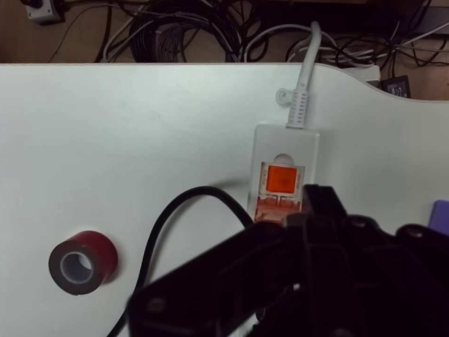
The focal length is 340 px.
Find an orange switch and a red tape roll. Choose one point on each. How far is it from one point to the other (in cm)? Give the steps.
Orange switch: at (282, 180), depth: about 25.9 cm
Red tape roll: at (97, 252), depth: about 30.1 cm
Gap in the image plane: about 17.1 cm
Depth gap = 30.1 - 25.9 = 4.2 cm
Distance = sqrt(gap in the image plane^2 + depth gap^2) = sqrt(17.1^2 + 4.2^2) = 17.6 cm
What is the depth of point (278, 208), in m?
0.26
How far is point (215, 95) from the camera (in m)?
0.29
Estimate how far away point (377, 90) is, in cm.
27.8
